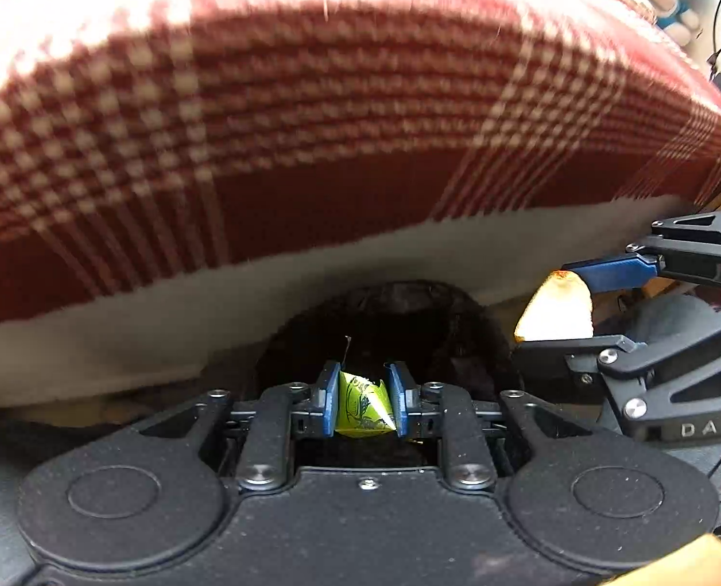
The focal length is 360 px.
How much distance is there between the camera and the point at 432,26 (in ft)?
0.32

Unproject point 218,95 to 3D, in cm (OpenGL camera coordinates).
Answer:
(-4.6, 6.3, -9.6)

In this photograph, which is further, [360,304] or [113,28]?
[360,304]

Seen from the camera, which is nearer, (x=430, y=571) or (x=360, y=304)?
(x=430, y=571)

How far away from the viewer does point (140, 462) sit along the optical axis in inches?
2.18

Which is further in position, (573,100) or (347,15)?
(573,100)

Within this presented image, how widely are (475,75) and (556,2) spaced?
0.08m

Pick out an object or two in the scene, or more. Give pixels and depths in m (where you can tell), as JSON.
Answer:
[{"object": "dark bin", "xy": [395, 326]}, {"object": "green wrapper", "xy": [362, 406], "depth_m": 0.134}]

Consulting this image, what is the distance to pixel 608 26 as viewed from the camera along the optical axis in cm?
12.5

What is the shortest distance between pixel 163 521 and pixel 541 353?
0.488ft

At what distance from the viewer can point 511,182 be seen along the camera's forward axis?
209 mm

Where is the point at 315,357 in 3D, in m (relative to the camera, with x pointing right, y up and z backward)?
(-0.041, -0.059, -0.326)

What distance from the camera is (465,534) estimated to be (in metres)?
0.04

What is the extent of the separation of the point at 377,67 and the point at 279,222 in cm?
9.1

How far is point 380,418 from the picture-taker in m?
0.13

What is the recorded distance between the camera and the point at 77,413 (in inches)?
20.38

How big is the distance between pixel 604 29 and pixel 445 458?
215mm

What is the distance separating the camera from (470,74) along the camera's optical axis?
120 mm
